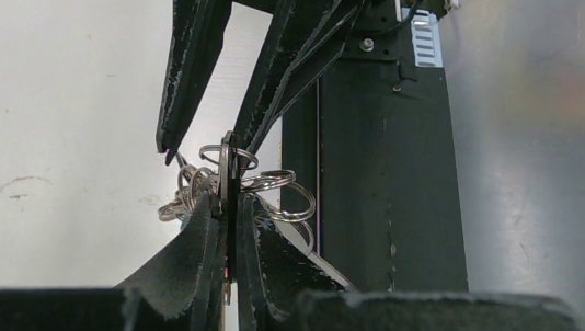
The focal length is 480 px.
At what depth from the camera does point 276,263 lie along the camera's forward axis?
0.294 feet

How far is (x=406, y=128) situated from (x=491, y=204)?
0.102 m

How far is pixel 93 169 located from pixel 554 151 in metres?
0.438

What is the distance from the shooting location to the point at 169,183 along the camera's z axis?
1.363ft

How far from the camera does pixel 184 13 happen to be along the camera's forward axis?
0.145 meters

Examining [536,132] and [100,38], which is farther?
[536,132]

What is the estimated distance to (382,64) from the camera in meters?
0.484

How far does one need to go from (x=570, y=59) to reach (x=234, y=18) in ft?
1.164

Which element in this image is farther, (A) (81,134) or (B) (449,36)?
(B) (449,36)

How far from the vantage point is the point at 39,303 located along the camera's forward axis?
0.032m

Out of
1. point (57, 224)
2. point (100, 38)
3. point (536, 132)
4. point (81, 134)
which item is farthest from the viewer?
point (536, 132)

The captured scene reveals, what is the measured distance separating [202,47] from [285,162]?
0.960 ft

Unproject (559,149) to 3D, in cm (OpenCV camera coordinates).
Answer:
(25.7, -1.6, 48.8)

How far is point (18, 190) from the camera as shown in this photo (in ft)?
1.287

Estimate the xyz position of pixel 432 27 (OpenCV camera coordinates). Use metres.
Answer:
(0.144, -0.144, 0.507)

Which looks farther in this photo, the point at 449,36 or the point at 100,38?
the point at 449,36

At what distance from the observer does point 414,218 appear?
43.9 centimetres

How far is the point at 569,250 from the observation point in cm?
45.5

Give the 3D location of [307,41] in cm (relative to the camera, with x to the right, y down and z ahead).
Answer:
(0.4, -3.8, 14.6)

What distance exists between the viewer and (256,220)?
11.5 centimetres

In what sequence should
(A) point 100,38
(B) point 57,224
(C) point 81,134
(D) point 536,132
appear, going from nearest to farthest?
(B) point 57,224, (C) point 81,134, (A) point 100,38, (D) point 536,132

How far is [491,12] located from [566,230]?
23.8 centimetres

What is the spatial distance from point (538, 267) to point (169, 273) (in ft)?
1.443
